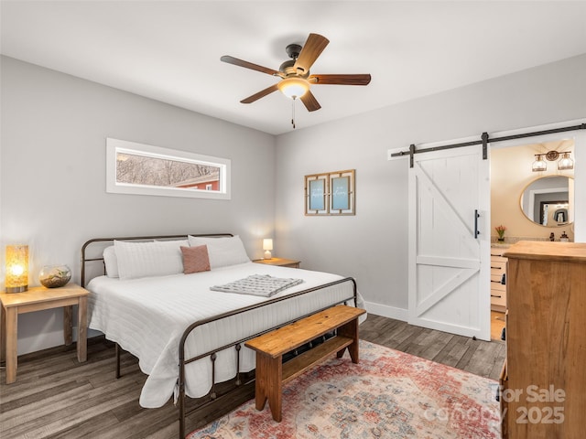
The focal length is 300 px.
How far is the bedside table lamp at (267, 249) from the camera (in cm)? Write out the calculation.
Edges: (267, 238), (267, 259)
Actual size: about 35.0 cm
Apparent size = 259 - 238 = 21 px
Depth = focal length * actual size / apparent size = 300 * 35.0 / 21 = 500.0 cm
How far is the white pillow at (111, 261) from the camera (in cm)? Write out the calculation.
Edges: (108, 246), (113, 278)
Actual size: about 34.8 cm
Apparent size = sqrt((113 - 108)^2 + (278 - 246)^2) = 32 px
Depth = focal length * actual size / apparent size = 300 * 34.8 / 32 = 326.2 cm
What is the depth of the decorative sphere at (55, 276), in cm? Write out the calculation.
Edges: (38, 277), (71, 277)
Actual size: about 32.1 cm
Apparent size = 71 - 38 = 33 px
Depth = focal length * actual size / apparent size = 300 * 32.1 / 33 = 291.8 cm
